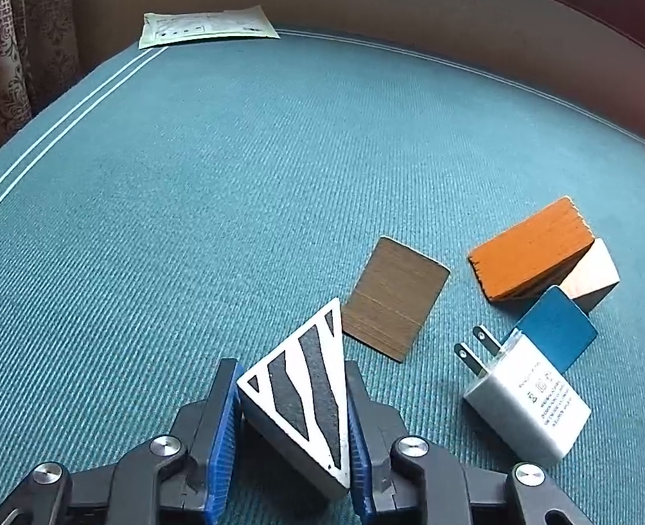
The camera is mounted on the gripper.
In camera coordinates, pixel (282,34) has a depth of 37.9 cm.
Depth comparison of the paper sheet at (208,24) and the orange wedge at (532,255): the farther is the paper sheet.
In this image, the depth of the brown wedge at (394,307) is roughly 14.4 cm.
In terms of distance to the camera, between the white plug adapter at (527,400) and the blue wedge at (558,327) the larger belongs to the blue wedge.
In this image, the depth of the pale wood wedge at (593,275) is roughly 16.6 cm.
Seen from the camera, pixel (258,414) lies at a depth of 9.8 cm.
Depth comparison of the teal counter at (92,250) and pixel (493,203): the farther is pixel (493,203).
